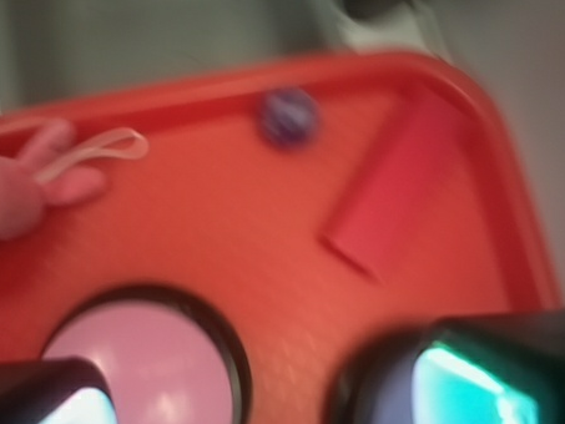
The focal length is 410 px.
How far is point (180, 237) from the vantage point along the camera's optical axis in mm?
178

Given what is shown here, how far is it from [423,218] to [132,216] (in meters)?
0.13

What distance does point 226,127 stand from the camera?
19.1 cm

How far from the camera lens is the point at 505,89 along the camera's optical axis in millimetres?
203

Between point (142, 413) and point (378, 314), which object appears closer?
point (142, 413)

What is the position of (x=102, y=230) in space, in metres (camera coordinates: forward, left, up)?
(0.175, 0.078, -0.008)

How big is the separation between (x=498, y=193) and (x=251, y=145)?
117 millimetres

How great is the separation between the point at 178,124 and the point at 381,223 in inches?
3.93

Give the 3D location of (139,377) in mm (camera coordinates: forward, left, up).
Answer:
(133, 48, -55)

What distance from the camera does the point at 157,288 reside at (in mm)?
172

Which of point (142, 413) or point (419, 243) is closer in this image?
point (142, 413)

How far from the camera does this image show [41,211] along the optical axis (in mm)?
163

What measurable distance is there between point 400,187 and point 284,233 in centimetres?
5.5

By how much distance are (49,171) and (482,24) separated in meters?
0.22

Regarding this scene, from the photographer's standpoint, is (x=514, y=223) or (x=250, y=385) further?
(x=514, y=223)

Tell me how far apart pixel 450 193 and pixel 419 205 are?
25 millimetres

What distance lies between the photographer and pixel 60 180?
6.53 inches

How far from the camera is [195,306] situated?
0.567 feet

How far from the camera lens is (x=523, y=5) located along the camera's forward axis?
0.18 m

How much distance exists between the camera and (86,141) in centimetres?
17.3

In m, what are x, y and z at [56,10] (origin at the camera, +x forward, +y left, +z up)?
(0.249, 0.140, 0.126)
